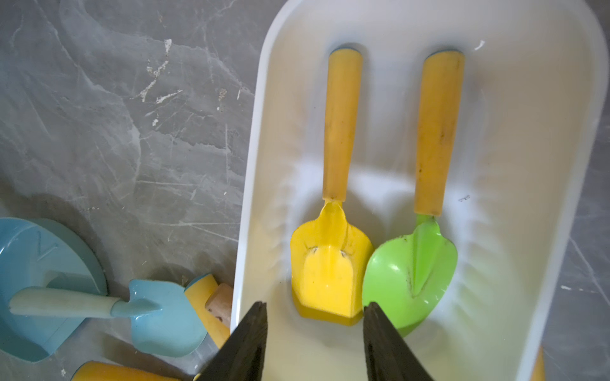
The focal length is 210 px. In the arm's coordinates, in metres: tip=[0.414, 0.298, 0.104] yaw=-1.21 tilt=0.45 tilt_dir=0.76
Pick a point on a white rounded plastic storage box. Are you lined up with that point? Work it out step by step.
White rounded plastic storage box: at (532, 45)
Where the gripper would land: (328, 259)
Error right in the image: about 0.107 m
Error up in the image: about 0.121 m
Image right, in the arm's axes = (cos(yaw), sin(yaw)) = (cos(-1.21), sin(-1.21)) = (0.353, -0.936)
Image up, in the arm's axes = (-sin(yaw), cos(yaw)) = (0.936, 0.353)
Move = error right * image right + error up * image up = 0.107 * (0.353, -0.936) + 0.121 * (0.936, 0.353) = (0.151, -0.057) m
Goal = tip + move = (0.414, 0.298) + (0.151, -0.057) = (0.565, 0.241) m
Length of the move = sqrt(0.151^2 + (-0.057)^2) = 0.161 m
Lined up (within 0.02 m)? 0.161 >= 0.02, so no
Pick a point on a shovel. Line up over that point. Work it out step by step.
Shovel: at (331, 249)
Where the gripper would land: (328, 259)
Error right in the image: about 0.002 m
Error up in the image: about 0.008 m
Image right, in the arm's axes = (cos(yaw), sin(yaw)) = (cos(-1.21), sin(-1.21)) = (0.353, -0.936)
Image up, in the arm's axes = (-sin(yaw), cos(yaw)) = (0.936, 0.353)
Move = error right * image right + error up * image up = 0.002 * (0.353, -0.936) + 0.008 * (0.936, 0.353) = (0.008, 0.001) m
Goal = tip + move = (0.414, 0.298) + (0.008, 0.001) = (0.422, 0.299) m
Length of the move = sqrt(0.008^2 + 0.001^2) = 0.008 m
Lined up to begin with (within 0.02 m)? 0.008 < 0.02, so yes
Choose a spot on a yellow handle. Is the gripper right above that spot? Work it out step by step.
Yellow handle: at (443, 65)
Where the gripper would land: (328, 259)
Error right in the image: about 0.073 m
Error up in the image: about 0.125 m
Image right, in the arm's axes = (cos(yaw), sin(yaw)) = (cos(-1.21), sin(-1.21)) = (0.353, -0.936)
Image up, in the arm's axes = (-sin(yaw), cos(yaw)) = (0.936, 0.353)
Move = error right * image right + error up * image up = 0.073 * (0.353, -0.936) + 0.125 * (0.936, 0.353) = (0.143, -0.024) m
Goal = tip + move = (0.414, 0.298) + (0.143, -0.024) = (0.557, 0.274) m
Length of the move = sqrt(0.143^2 + (-0.024)^2) = 0.145 m
Lined up (within 0.02 m)? 0.145 >= 0.02, so no
